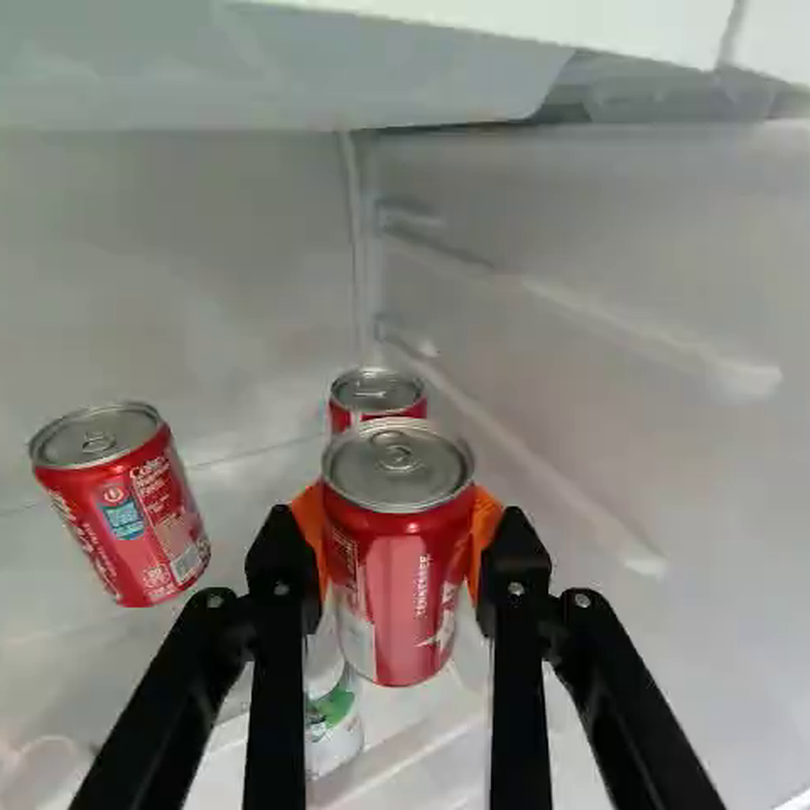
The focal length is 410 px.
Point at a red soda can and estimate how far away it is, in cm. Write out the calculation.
Position in the image: (365, 395)
Edge pixels: (330, 403), (425, 387)
Size in the image = √((425 - 330)² + (403 - 387)²) = 96 px
Real size ≈ 5.5 cm
Distance = focal length × real size / size in the image = 410 × 5.5 / 96 = 23.5 cm
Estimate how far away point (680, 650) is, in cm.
16.3
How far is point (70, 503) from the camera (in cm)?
18.1
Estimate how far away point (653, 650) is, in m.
0.176
